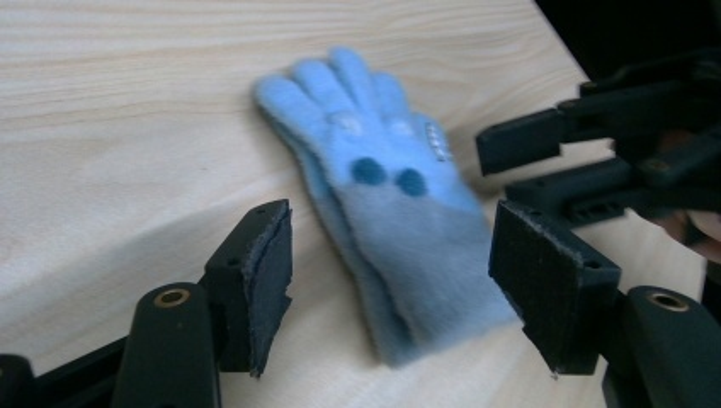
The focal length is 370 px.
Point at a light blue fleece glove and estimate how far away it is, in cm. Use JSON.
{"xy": [397, 204], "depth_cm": 13.6}
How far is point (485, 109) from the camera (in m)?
0.243
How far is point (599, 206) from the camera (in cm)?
13.4
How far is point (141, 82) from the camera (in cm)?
12.9
